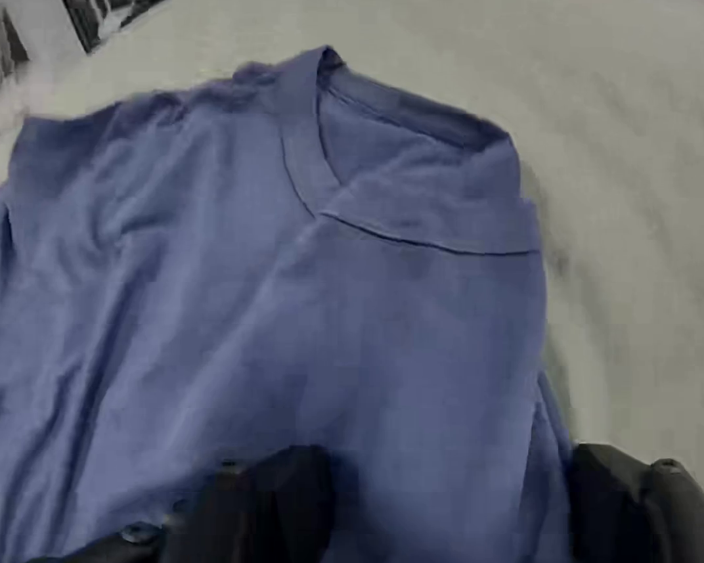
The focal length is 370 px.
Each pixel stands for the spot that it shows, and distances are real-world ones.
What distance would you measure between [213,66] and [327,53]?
0.138 metres

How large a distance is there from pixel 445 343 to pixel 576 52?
0.741ft

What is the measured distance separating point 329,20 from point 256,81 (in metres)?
0.135

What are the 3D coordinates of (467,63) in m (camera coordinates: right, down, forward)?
(0.063, -0.132, 0.193)

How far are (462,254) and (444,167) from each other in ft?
0.118

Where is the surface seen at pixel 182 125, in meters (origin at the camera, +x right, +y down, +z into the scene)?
(-0.093, -0.079, 0.177)

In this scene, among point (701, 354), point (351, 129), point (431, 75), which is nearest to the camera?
point (701, 354)

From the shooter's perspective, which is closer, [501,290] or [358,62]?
[501,290]

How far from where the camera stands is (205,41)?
1.016ft

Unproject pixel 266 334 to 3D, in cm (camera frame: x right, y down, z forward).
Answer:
(-2.6, 1.6, 11.1)

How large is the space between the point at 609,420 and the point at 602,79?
197 mm

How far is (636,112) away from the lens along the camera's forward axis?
14.8 cm

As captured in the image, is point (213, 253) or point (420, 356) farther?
point (213, 253)

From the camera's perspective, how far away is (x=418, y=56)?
0.206m

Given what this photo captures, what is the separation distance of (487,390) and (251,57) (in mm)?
283

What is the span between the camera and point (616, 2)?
23.9 centimetres

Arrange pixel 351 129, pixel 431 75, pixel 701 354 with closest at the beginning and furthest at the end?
pixel 701 354, pixel 351 129, pixel 431 75

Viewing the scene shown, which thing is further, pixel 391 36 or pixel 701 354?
pixel 391 36

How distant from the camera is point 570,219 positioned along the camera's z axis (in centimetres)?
12.5

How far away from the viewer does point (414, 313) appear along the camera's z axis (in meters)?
0.107

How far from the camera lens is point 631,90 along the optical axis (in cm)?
15.8

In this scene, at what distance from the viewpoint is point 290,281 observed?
0.118 m

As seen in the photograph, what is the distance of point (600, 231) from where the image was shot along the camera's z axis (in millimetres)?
119
